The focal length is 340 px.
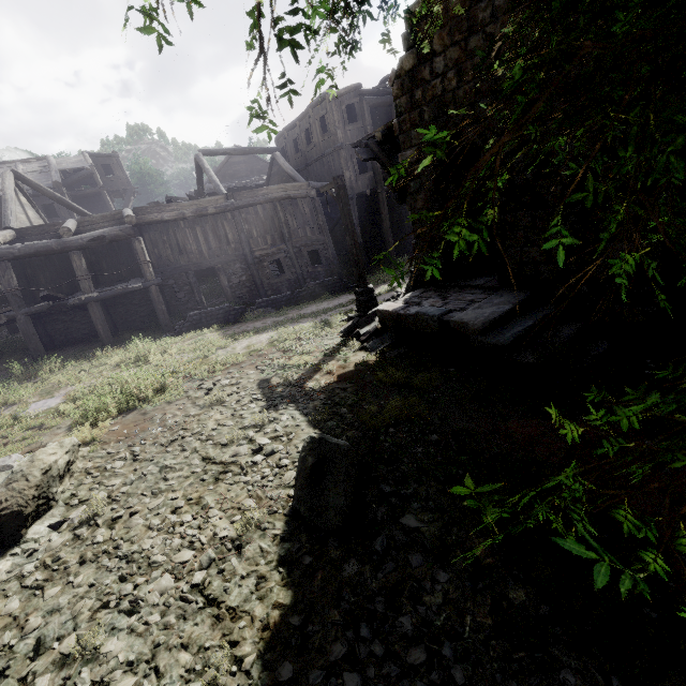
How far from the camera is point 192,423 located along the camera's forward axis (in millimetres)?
7027

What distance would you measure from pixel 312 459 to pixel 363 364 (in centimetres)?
432

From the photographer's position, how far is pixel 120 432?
7.10m

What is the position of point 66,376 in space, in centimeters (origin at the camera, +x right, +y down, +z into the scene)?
(-860, 105, 1069)

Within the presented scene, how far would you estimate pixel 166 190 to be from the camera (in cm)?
4675

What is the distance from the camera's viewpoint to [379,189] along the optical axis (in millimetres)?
21969

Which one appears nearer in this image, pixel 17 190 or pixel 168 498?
pixel 168 498

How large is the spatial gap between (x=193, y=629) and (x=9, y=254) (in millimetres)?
15489

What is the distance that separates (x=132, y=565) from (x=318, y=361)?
19.4 feet

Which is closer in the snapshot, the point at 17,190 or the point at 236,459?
the point at 236,459

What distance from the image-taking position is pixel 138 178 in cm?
4534

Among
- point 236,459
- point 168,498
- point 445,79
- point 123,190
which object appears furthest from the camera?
point 123,190

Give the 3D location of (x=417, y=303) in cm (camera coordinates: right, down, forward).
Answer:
(207, -109, 955)

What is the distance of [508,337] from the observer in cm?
702

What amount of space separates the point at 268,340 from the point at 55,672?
8868 mm

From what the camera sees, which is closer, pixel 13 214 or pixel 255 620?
pixel 255 620

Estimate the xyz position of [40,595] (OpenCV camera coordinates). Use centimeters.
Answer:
(-344, 287, 389)

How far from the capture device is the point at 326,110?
20250mm

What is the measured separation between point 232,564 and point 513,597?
2.95 metres

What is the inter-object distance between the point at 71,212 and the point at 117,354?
65.7 ft

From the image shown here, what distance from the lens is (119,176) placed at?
98.7ft

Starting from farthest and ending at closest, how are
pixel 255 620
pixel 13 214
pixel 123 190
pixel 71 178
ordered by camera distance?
pixel 123 190 → pixel 71 178 → pixel 13 214 → pixel 255 620

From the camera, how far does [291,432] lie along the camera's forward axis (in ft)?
20.5
